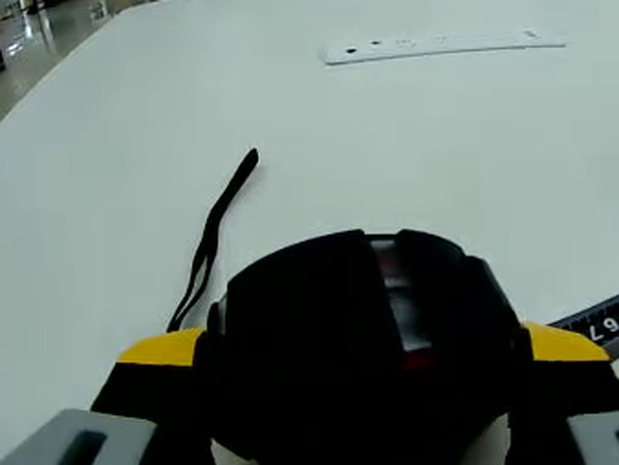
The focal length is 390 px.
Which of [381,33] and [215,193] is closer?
[215,193]

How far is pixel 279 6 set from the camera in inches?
21.68

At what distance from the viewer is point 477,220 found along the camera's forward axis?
190 millimetres

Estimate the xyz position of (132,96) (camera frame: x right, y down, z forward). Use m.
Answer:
(-0.195, -0.134, 0.362)

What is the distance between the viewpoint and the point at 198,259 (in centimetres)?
19.1

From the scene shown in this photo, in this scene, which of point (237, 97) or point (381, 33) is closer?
point (237, 97)

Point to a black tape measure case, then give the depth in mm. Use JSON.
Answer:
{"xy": [367, 343], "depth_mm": 75}

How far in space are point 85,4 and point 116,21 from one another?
5.01 m

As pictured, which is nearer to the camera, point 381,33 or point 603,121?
point 603,121

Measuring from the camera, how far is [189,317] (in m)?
0.17

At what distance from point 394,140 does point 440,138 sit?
0.03m

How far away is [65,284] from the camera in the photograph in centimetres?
19.4

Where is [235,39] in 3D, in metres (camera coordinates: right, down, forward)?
(-0.105, -0.243, 0.447)

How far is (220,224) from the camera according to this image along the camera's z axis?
0.21m

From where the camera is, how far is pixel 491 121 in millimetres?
250

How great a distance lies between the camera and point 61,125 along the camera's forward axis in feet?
1.12

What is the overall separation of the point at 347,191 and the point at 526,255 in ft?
0.35

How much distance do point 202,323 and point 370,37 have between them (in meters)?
0.37
